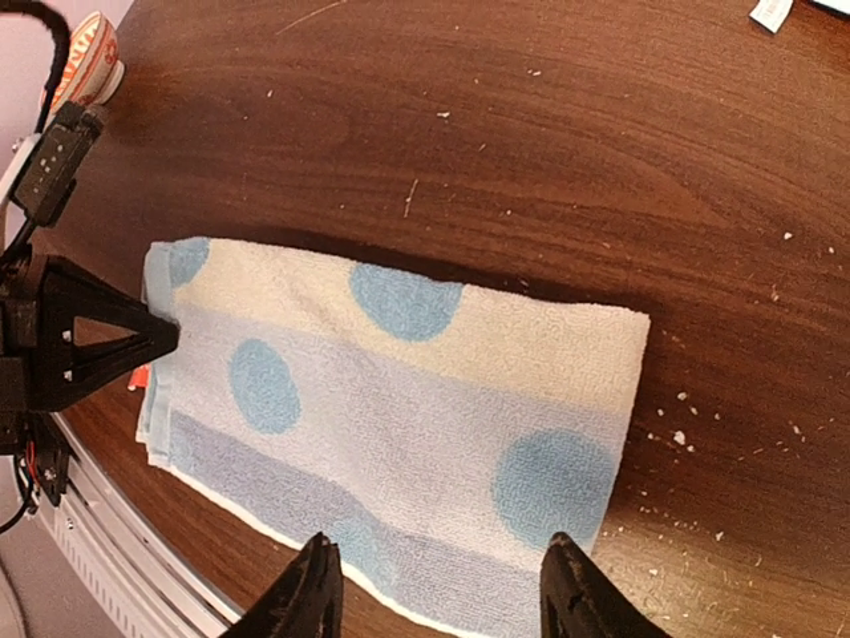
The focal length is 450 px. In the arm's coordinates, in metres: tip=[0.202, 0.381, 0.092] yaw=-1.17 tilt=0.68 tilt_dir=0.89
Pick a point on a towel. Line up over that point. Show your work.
Towel: pixel (412, 418)
Where the gripper would land: (502, 498)
Error right in the picture ~ -0.033 m
Error up in the picture ~ 0.029 m
Picture right, in the arm's axes = (cos(yaw), sin(yaw)) = (cos(-1.17), sin(-1.17)) = (0.390, -0.921)
Picture up, in the arm's axes = (-sin(yaw), cos(yaw)) = (0.921, 0.390)
Move = error right * picture right + error up * picture up = -0.033 * (0.390, -0.921) + 0.029 * (0.921, 0.390) = (0.014, 0.042) m
New position = tip + move = (0.202, 0.381) + (0.014, 0.042) = (0.216, 0.423) m
Distance to move = sqrt(0.014**2 + 0.042**2) = 0.044 m
Lined up before moving (within 0.02 m)? 0.044 >= 0.02, so no
